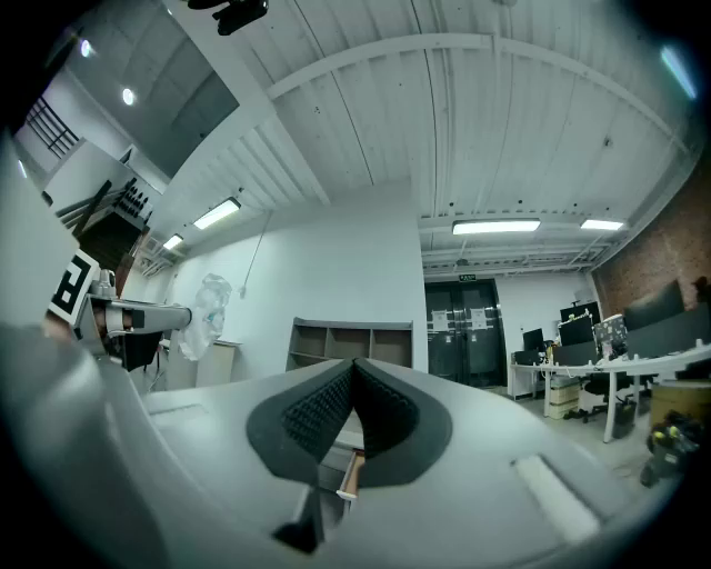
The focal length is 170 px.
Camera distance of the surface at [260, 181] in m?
1.70 metres
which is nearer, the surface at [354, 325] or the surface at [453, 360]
The surface at [354, 325]
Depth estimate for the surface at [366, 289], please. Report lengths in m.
1.24 metres
